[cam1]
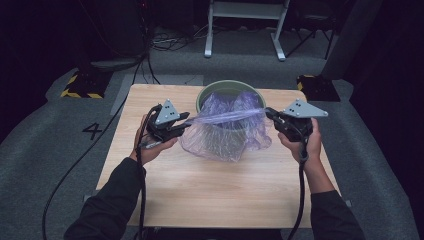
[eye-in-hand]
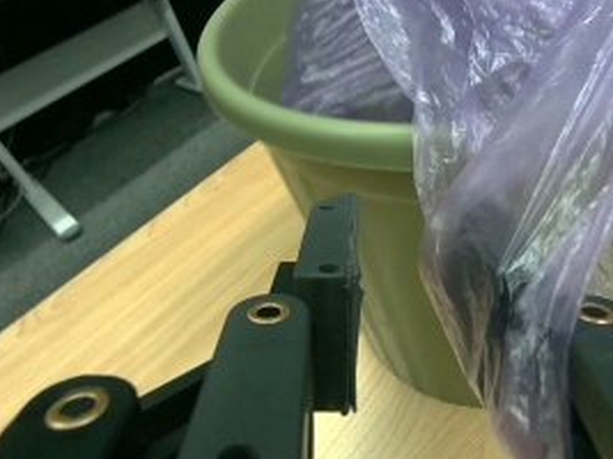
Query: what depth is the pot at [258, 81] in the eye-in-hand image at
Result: ~24.0 centimetres
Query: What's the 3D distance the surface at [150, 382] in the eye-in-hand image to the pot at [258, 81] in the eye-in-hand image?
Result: ~21.4 centimetres
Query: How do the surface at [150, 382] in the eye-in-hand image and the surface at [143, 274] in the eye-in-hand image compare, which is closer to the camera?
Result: the surface at [150, 382] in the eye-in-hand image
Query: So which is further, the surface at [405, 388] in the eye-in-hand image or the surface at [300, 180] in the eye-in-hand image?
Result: the surface at [405, 388] in the eye-in-hand image
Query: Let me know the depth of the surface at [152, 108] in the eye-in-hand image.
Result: ~212.1 centimetres
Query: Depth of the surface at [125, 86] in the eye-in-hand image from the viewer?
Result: ~218.3 centimetres
